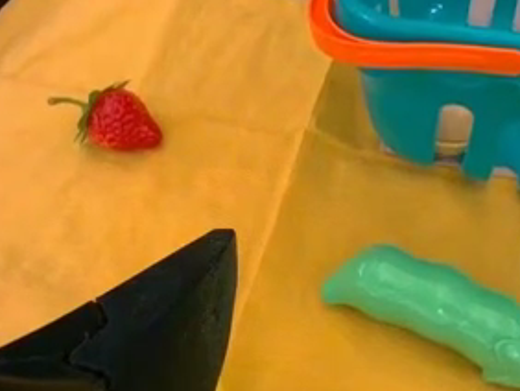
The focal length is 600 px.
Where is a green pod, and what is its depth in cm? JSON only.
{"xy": [445, 305], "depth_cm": 21.4}
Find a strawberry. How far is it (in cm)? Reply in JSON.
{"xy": [115, 118], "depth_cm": 28.2}
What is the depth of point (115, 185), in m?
0.281
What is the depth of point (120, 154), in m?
0.292
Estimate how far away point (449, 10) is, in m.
0.339
